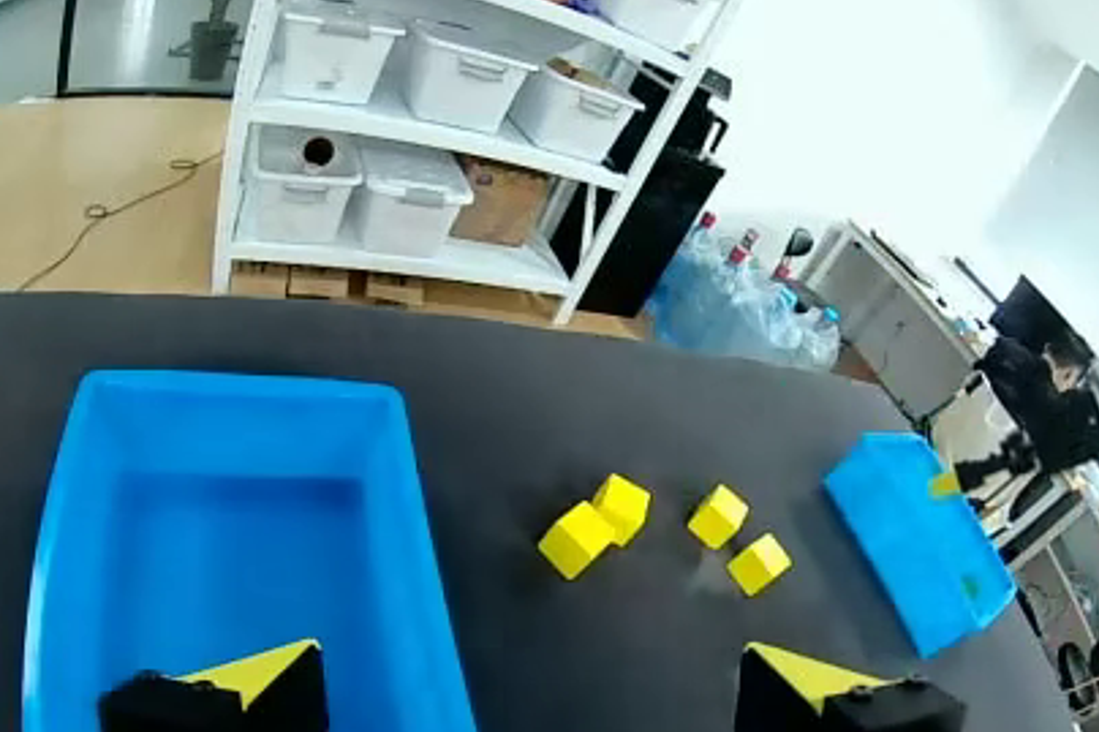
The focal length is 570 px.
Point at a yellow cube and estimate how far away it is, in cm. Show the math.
Pixel: (578, 537)
Edge pixels: (552, 563), (600, 515)
Size in pixels = sqrt((600 - 552)^2 + (563 - 515)^2) = 68 px
True size ≈ 4.1 cm
Distance from the camera = focal length * true size / size in pixels = 570 * 4.1 / 68 = 34.4 cm
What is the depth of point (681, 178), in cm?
165.5
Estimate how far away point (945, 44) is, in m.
1.666
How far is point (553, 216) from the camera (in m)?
1.891
